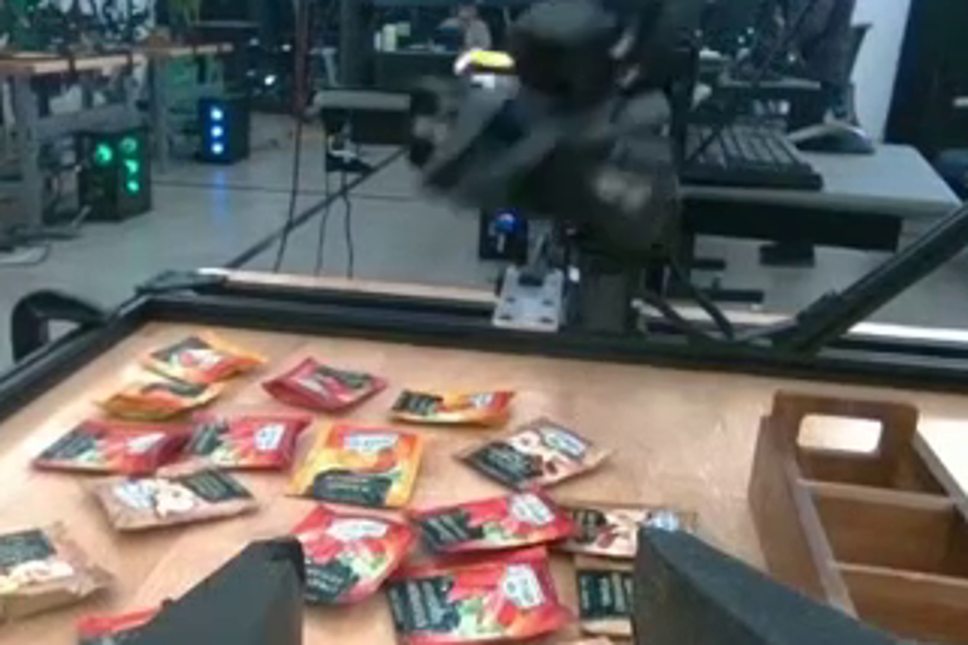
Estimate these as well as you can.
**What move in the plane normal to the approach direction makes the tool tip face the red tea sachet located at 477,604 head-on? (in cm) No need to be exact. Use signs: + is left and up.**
-4, -18

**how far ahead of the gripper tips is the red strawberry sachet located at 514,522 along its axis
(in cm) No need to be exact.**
33

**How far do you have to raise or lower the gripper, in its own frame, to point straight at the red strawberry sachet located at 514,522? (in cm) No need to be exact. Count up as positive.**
-17

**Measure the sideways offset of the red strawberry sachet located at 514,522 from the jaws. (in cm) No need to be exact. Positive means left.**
-6

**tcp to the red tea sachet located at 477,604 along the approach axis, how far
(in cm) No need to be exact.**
27

